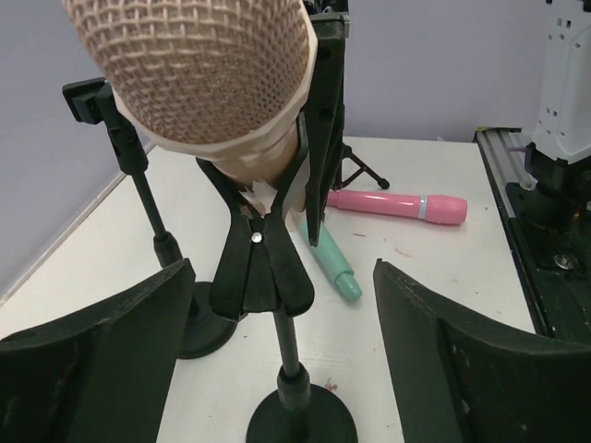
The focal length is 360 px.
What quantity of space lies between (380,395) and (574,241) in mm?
376

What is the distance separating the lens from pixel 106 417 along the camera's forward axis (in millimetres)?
82

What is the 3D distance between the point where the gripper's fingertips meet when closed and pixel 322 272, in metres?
0.372

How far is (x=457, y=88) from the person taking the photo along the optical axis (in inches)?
29.19

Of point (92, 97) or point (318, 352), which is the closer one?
point (92, 97)

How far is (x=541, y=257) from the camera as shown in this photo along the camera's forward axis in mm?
503

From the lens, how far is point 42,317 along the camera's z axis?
1.595 ft

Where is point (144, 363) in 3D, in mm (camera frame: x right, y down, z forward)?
(-44, 39, 102)

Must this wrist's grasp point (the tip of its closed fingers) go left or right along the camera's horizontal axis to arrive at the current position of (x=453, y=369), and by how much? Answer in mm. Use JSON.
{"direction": "right", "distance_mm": 39}

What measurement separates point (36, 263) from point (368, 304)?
51.6 cm

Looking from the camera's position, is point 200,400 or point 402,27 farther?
point 402,27

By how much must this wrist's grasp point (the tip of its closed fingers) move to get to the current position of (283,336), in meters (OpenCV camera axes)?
(-0.002, 0.047, 0.067)

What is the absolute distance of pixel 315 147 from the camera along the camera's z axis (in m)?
0.203

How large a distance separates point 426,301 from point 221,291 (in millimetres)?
70

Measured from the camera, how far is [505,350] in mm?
61

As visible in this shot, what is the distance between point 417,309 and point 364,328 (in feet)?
1.206

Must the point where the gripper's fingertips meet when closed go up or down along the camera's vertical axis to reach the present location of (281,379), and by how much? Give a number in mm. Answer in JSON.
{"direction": "down", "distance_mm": 90}

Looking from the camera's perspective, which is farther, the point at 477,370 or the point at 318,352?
the point at 318,352

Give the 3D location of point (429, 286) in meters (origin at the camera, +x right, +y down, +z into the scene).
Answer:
(0.178, 0.082, 0.487)

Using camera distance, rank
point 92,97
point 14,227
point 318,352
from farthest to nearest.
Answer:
point 14,227 > point 318,352 > point 92,97

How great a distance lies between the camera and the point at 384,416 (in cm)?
36.8

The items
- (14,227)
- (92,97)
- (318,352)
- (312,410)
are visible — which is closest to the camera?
(92,97)

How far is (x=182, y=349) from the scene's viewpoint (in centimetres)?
42.7

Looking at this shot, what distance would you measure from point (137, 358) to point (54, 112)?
0.656 m

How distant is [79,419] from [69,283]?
0.545 meters

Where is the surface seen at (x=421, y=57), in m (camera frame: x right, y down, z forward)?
(0.247, -0.336, 0.716)

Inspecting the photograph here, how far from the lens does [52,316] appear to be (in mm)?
488
